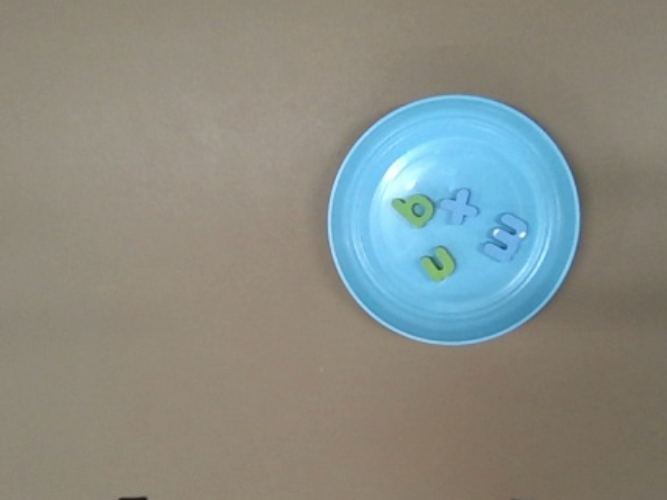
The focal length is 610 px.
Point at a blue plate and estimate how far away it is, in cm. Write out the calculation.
Location: (453, 213)
Edges: (328, 220), (578, 220)
Span in pixels = 578 - 328 = 250 px
Real span: about 19.8 cm
Depth = focal length * real span / span in pixels = 610 * 19.8 / 250 = 48.3 cm
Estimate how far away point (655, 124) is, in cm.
47.0
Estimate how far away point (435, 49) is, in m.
0.475
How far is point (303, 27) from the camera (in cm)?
48.2
